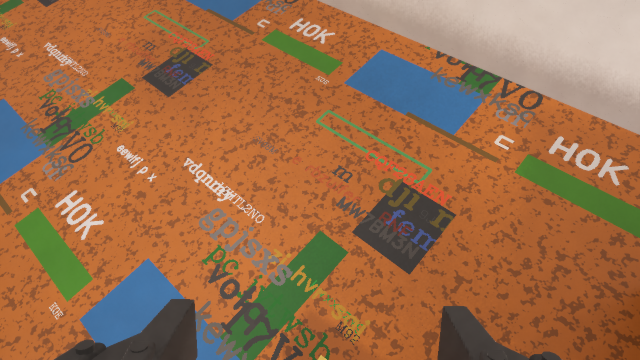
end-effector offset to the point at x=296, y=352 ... left by 1.3 centimeters / down by 5.6 centimeters / forward by 6.2 centimeters
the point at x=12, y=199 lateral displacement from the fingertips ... left by 23.6 centimeters
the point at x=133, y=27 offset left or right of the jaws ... left by 19.7 centimeters
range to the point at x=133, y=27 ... 40.6 centimeters
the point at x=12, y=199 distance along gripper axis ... 16.0 centimeters
